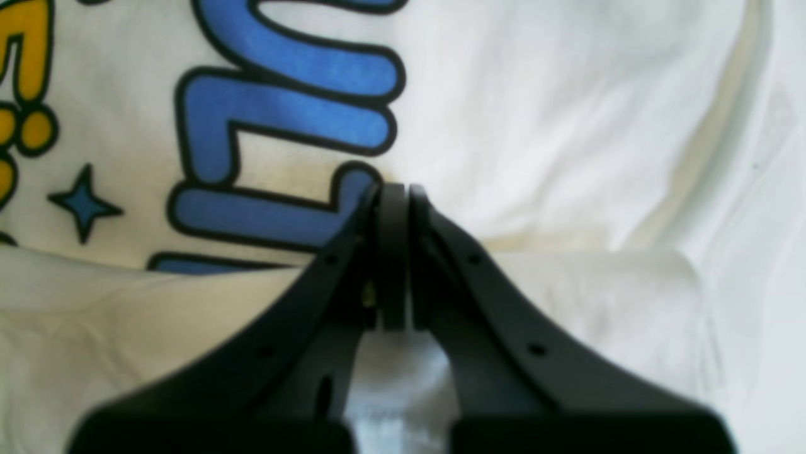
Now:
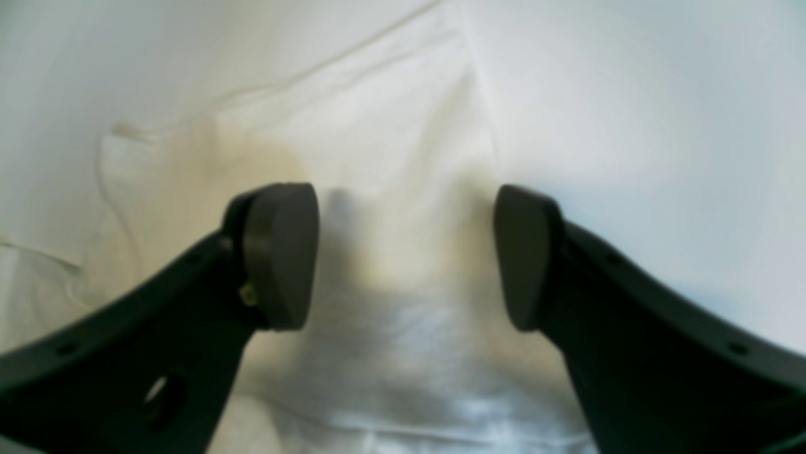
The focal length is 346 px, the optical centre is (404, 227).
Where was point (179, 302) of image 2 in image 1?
on the gripper
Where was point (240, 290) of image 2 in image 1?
on the gripper
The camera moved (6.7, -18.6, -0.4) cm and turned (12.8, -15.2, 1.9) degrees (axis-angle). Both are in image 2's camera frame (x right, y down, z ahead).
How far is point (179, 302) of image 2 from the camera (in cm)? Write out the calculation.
In image 1: it moves with the camera, so can't triangulate
Estimated depth ≈ 6.3 cm
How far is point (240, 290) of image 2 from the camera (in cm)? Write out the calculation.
In image 1: it moves with the camera, so can't triangulate
Estimated depth ≈ 7.8 cm
